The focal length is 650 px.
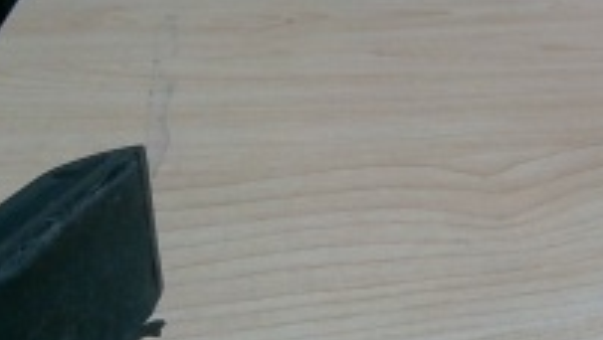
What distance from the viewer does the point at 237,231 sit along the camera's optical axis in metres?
0.216

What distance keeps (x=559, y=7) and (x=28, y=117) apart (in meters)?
0.297

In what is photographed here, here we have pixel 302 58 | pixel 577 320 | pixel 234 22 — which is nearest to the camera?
pixel 577 320

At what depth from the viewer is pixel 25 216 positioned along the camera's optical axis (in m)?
0.073

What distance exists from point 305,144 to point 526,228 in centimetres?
9.2

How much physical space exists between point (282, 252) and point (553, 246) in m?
0.087

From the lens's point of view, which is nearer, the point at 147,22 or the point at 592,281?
the point at 592,281

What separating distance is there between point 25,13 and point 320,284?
26.2 centimetres

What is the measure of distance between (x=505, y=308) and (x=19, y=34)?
0.281 metres

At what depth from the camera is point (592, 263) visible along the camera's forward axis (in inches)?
7.67

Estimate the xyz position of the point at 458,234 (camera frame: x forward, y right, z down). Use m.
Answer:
(0.210, 0.052, 0.021)

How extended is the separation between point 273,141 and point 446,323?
0.110 meters

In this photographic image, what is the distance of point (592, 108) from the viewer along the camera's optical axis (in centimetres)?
27.5

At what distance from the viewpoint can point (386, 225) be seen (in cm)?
21.6

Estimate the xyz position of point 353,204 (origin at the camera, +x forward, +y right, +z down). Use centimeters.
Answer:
(22.5, 1.9, 1.2)

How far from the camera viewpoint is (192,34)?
349 mm

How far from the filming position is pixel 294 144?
0.258m

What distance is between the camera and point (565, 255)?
0.199 m

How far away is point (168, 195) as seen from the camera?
23.4cm

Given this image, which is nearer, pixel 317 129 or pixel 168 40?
pixel 317 129

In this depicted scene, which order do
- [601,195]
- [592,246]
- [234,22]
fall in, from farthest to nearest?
1. [234,22]
2. [601,195]
3. [592,246]

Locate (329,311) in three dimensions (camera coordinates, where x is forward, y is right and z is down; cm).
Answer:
(18.6, 0.9, 4.0)

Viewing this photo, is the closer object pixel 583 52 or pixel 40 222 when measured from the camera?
pixel 40 222
